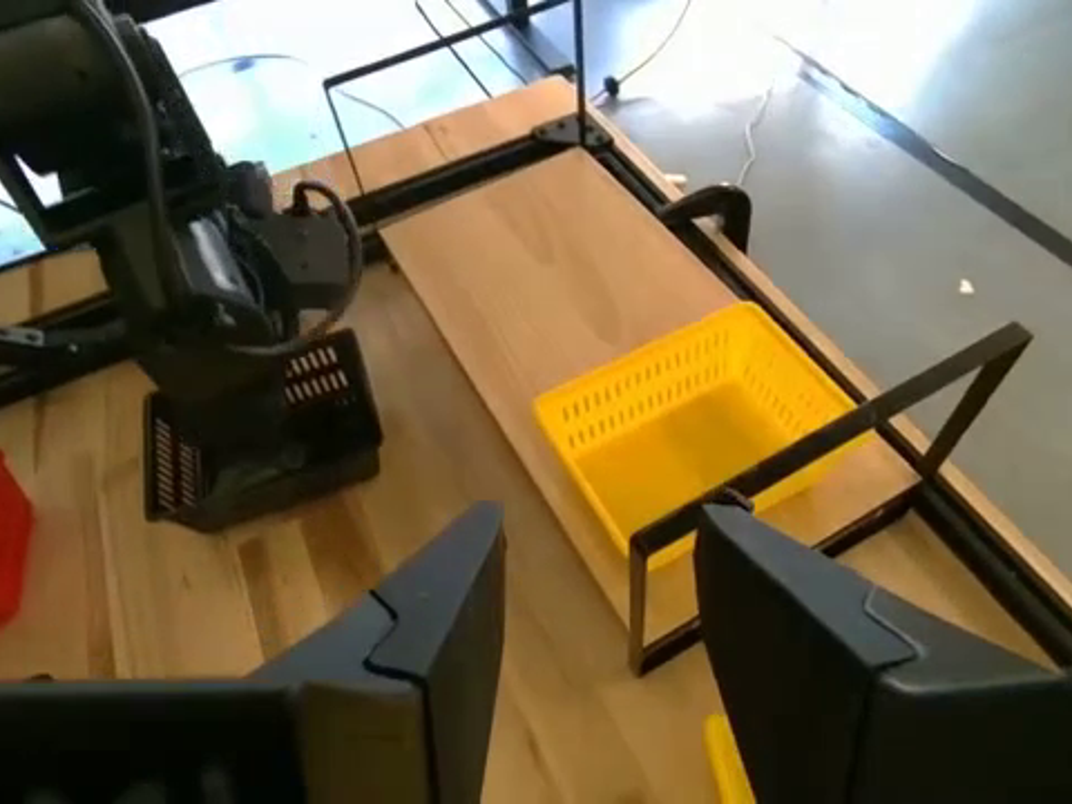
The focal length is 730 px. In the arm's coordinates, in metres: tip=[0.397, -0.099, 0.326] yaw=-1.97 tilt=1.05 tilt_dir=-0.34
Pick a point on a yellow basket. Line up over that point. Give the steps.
Yellow basket: at (668, 420)
Going straight down, the gripper lands: below the image
Offset right in the image ≈ 0.044 m
Offset up in the image ≈ 0.242 m
Image right, in the arm's axes = (cos(yaw), sin(yaw)) = (cos(-1.97), sin(-1.97)) = (-0.389, -0.921)
Image up, in the arm's axes = (-sin(yaw), cos(yaw)) = (0.921, -0.389)
Move = offset right × image right + offset up × image up = 0.044 × (-0.389, -0.921) + 0.242 × (0.921, -0.389) = (0.206, -0.135) m
Target = tip + move = (0.397, -0.099) + (0.206, -0.135) = (0.603, -0.234) m
Distance to move = √(0.206² + (-0.135)²) = 0.246 m
Lined up to begin with (within 0.02 m)? 0.246 ≥ 0.02, so no
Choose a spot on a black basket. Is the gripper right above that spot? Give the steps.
Black basket: at (213, 490)
Going straight down, the gripper lands: below the image
Offset right in the image ≈ -0.261 m
Offset up in the image ≈ 0.208 m
Image right, in the arm's axes = (cos(yaw), sin(yaw)) = (cos(-1.97), sin(-1.97)) = (-0.389, -0.921)
Image up, in the arm's axes = (-sin(yaw), cos(yaw)) = (0.921, -0.389)
Move = offset right × image right + offset up × image up = -0.261 × (-0.389, -0.921) + 0.208 × (0.921, -0.389) = (0.293, 0.159) m
Target = tip + move = (0.397, -0.099) + (0.293, 0.159) = (0.690, 0.060) m
Distance to move = √(0.293² + 0.159²) = 0.333 m
Lined up (within 0.02 m)? 0.333 ≥ 0.02, so no
